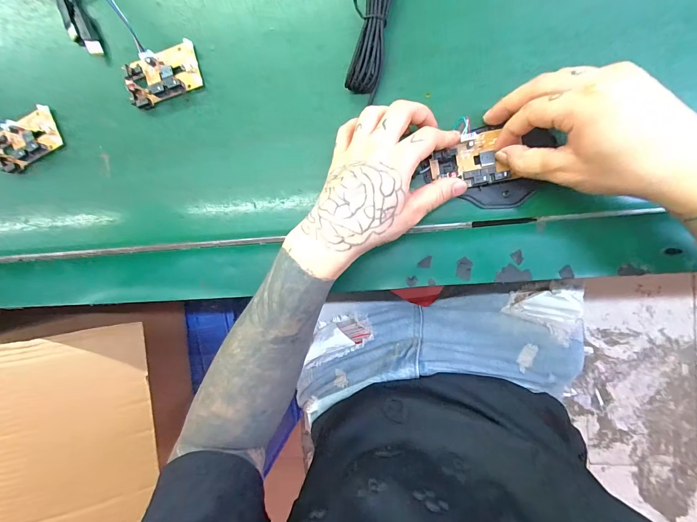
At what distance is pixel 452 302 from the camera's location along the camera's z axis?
482mm

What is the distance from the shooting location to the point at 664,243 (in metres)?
0.266

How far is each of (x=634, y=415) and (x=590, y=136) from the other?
118.4 cm

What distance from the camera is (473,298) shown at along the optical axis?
1.563 ft

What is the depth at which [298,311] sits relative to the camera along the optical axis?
0.247 meters

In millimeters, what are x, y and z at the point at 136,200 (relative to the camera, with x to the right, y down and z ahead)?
(-236, -68, 360)

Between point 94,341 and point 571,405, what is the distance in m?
1.215

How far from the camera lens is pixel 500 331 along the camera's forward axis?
1.395 feet

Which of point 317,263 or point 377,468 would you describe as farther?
point 377,468

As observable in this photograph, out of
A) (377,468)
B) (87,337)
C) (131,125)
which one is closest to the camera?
(377,468)

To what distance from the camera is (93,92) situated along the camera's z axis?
0.338m

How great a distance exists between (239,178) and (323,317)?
250mm

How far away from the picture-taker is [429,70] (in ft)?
0.959

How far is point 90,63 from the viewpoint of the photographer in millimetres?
339

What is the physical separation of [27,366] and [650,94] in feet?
2.230

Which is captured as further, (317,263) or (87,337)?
(87,337)

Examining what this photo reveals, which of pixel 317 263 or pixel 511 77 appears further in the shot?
pixel 511 77

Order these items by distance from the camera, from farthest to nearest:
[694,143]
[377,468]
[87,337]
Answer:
[87,337]
[377,468]
[694,143]

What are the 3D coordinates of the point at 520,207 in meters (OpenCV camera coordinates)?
(0.152, -0.047, 0.285)

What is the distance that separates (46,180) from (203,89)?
0.208 m

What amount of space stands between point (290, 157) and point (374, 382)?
27.9cm

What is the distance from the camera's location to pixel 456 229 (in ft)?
0.976

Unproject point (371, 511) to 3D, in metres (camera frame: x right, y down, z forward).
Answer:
(0.016, 0.174, 0.224)
